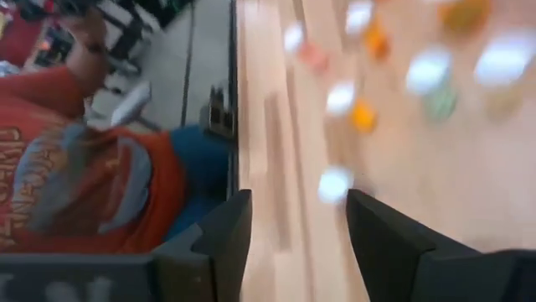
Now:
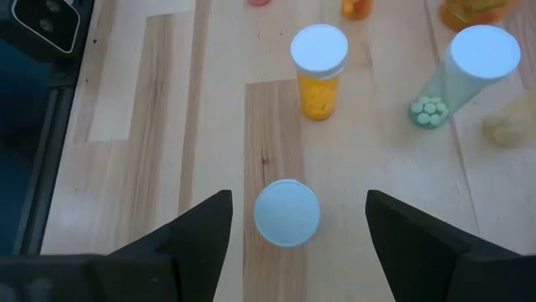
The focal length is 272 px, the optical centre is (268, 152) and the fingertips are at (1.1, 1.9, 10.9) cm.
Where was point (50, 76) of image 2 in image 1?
[227, 148]
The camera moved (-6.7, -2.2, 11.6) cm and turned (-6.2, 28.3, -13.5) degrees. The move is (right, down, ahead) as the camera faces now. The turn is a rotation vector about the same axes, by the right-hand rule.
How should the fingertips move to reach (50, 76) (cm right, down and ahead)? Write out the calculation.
In image 1: (227, 148)
Lens distortion: small, but the parallax is too slight for a reliable depth
Depth by eye ≈ 21.7 cm
Right of the camera ≈ -17.7 cm
Down from the camera ≈ -6.1 cm
From the fingertips = (right, down, depth) - fingertips = (-17.7, -6.1, 21.7) - (1.1, 1.9, 10.9) = (-18.8, -8.0, 10.8) cm
Between the fingers? no
